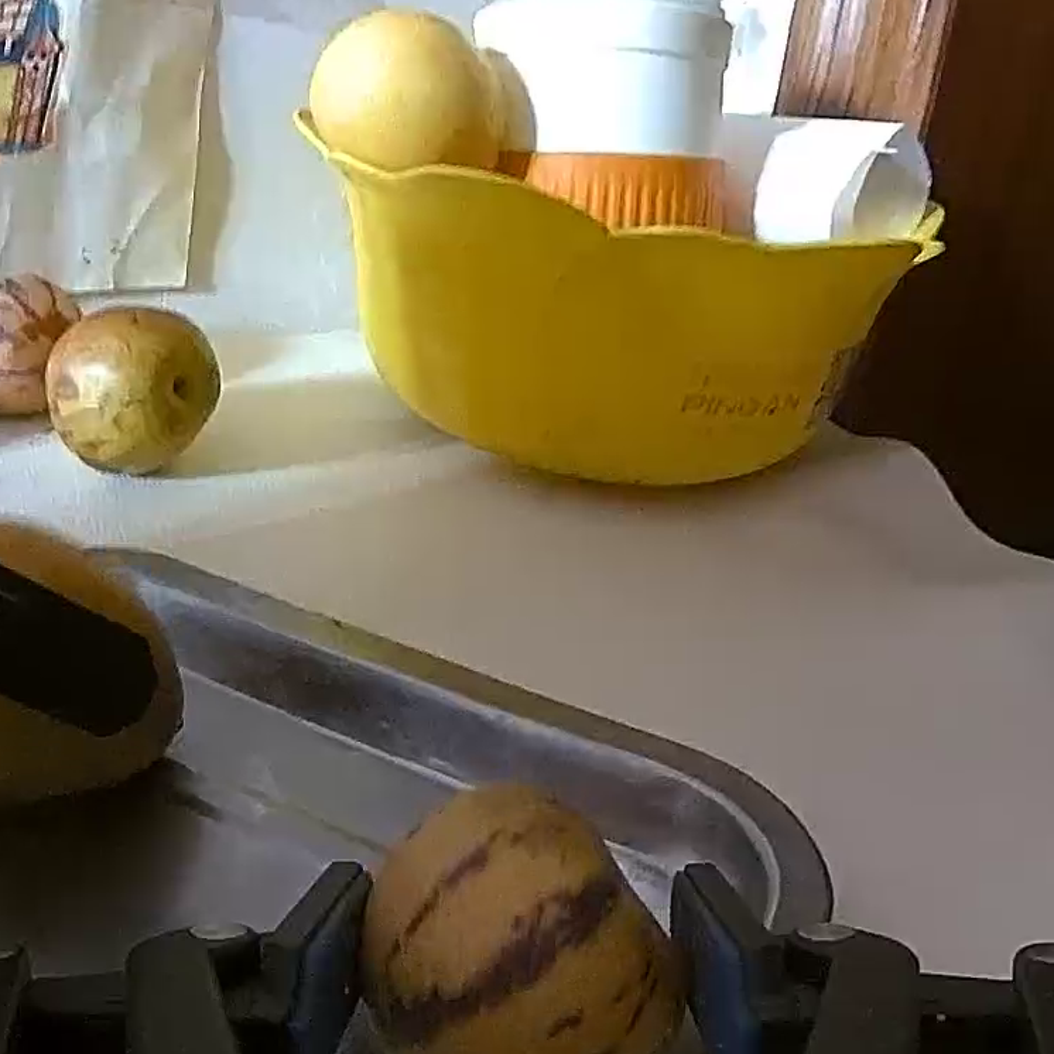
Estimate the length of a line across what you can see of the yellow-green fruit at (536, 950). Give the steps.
Actual size ≈ 3.4 cm
Endpoints: (387, 1052), (629, 887)
Size in pixels = √((629 - 387)² + (1052 - 887)²) = 293 px
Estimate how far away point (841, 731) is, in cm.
25.0
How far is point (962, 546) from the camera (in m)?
0.342
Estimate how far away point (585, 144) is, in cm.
29.2
